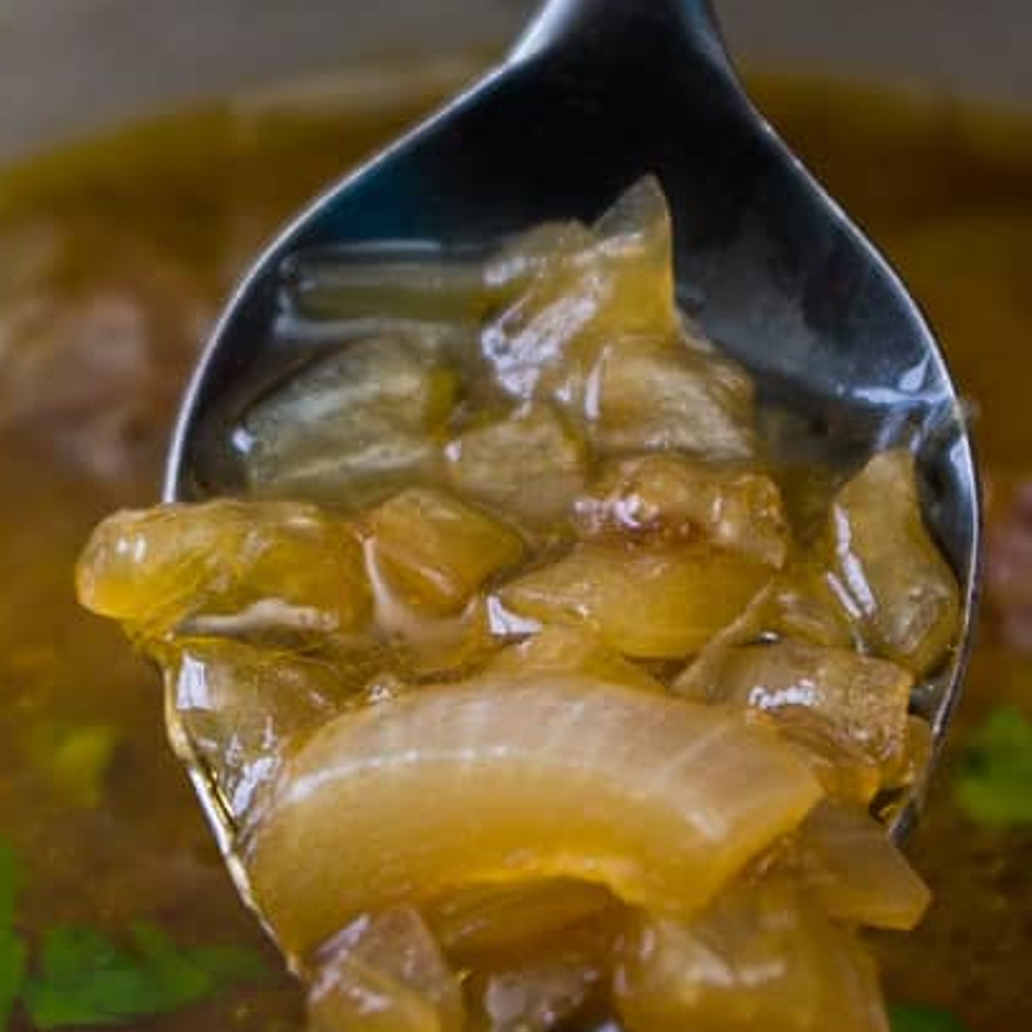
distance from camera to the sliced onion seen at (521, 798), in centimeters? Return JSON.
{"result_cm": 26.8}
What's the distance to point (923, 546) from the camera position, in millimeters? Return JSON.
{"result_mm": 302}
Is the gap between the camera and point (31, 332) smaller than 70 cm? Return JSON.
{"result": true}
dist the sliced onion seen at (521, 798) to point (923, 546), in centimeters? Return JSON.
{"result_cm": 4.3}
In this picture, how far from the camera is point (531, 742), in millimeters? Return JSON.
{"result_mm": 268}
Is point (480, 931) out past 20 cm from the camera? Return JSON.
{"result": true}
